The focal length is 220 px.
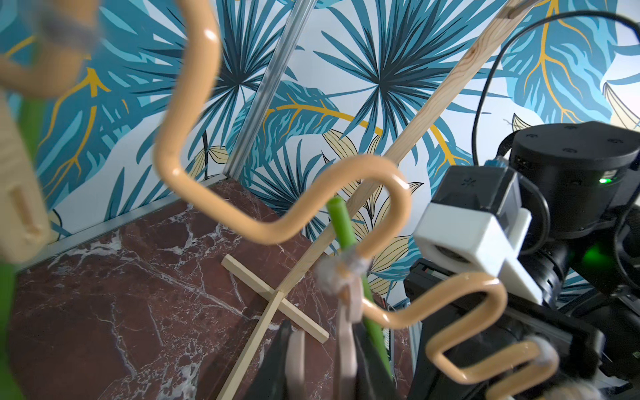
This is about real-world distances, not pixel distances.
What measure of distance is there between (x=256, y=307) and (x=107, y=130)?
0.378 metres

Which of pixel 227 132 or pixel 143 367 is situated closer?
pixel 143 367

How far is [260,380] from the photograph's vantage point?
62 mm

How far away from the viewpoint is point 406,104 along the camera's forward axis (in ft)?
1.867

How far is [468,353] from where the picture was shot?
0.417 feet

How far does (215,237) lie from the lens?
1.705 ft

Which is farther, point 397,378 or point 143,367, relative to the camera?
point 397,378

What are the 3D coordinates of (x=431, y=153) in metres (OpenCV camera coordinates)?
(0.295, -0.112, 0.590)

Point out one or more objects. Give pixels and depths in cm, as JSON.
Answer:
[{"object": "pale clip", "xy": [348, 311], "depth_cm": 8.6}]

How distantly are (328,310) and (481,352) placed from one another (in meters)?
0.476

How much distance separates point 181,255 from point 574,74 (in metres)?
0.877

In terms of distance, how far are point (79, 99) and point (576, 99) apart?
879mm

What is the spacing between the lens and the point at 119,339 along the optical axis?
12.21 inches

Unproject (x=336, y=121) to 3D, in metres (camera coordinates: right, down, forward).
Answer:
(0.048, -0.204, 0.629)

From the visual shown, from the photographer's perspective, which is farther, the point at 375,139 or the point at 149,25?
the point at 375,139

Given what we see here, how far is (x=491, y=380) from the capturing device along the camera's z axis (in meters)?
0.125

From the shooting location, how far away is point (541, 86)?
19.10 inches

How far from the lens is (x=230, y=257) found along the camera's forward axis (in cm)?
47.6
